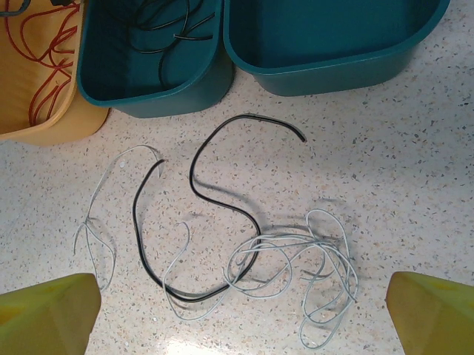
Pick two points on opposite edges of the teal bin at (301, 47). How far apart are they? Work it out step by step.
True size: about 13.8 cm
Opposite edges: (226, 48), (415, 48)
Size in pixels = 415 - 226 = 189 px
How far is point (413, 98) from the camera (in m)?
0.243
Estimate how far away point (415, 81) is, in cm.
24.5
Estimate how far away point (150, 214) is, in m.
0.311
